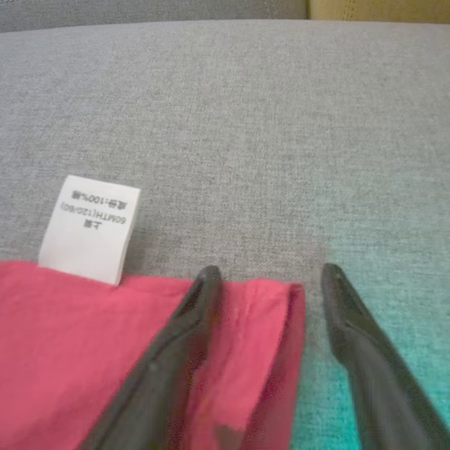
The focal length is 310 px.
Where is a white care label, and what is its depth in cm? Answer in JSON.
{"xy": [89, 228], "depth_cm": 9.8}
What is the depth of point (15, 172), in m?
0.123
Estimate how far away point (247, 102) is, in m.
0.143
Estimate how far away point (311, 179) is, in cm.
12.1
